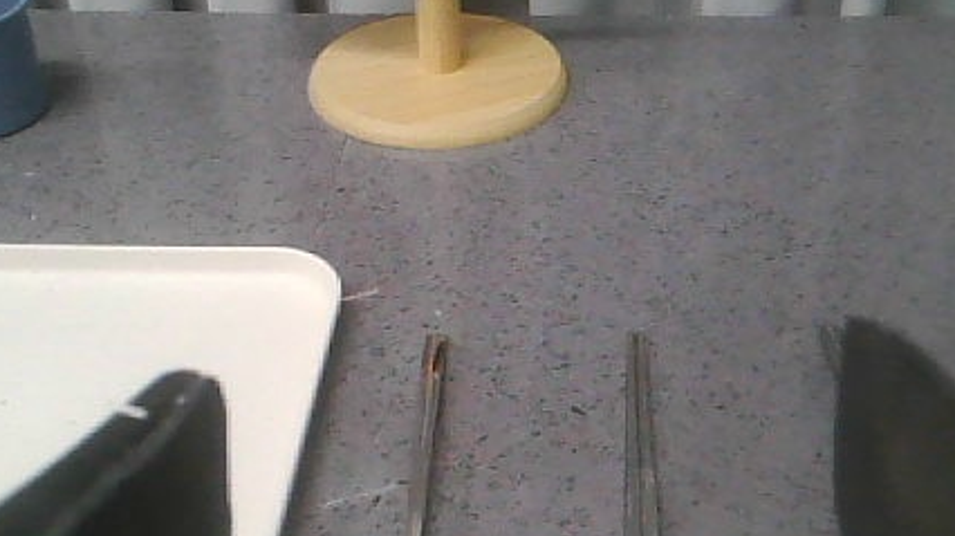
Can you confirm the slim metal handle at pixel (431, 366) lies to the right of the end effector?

no

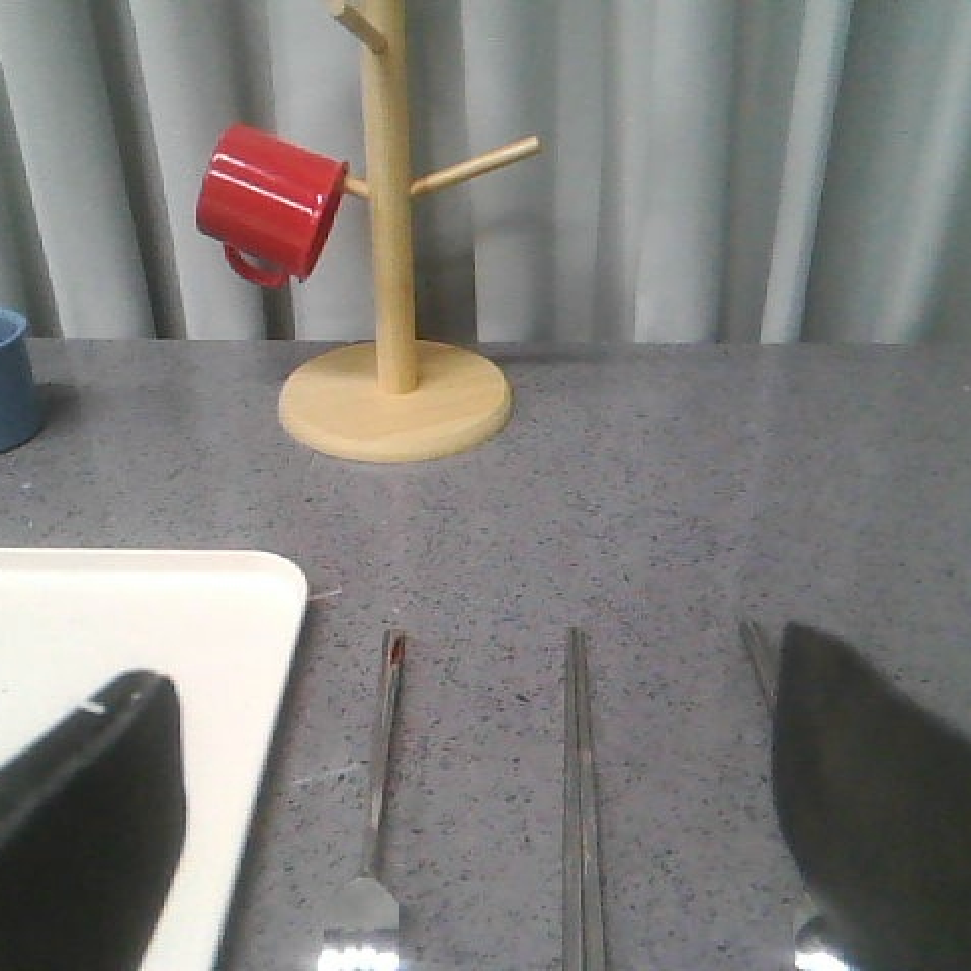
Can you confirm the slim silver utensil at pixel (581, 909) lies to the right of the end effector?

yes

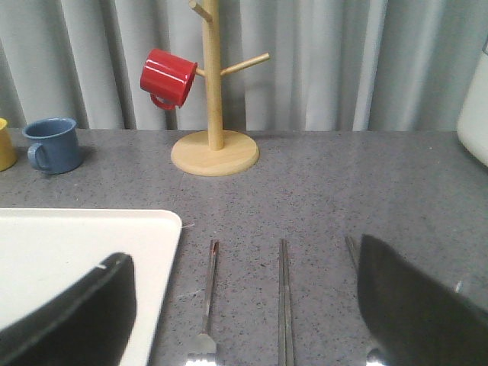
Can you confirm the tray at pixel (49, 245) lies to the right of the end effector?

no

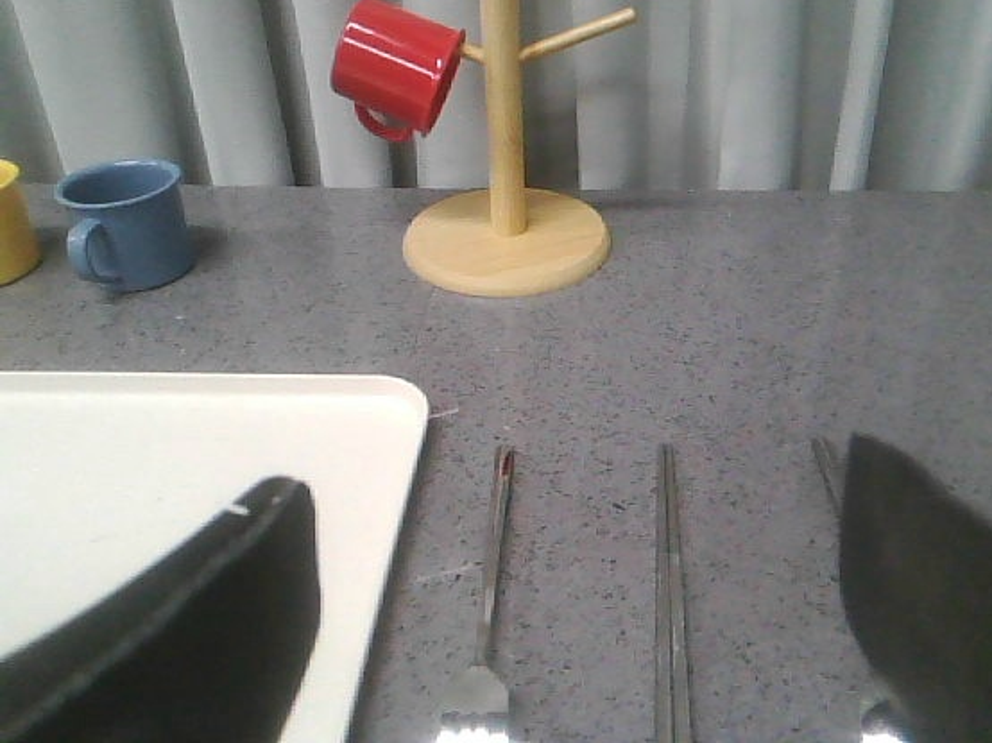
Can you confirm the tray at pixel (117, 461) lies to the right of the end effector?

no

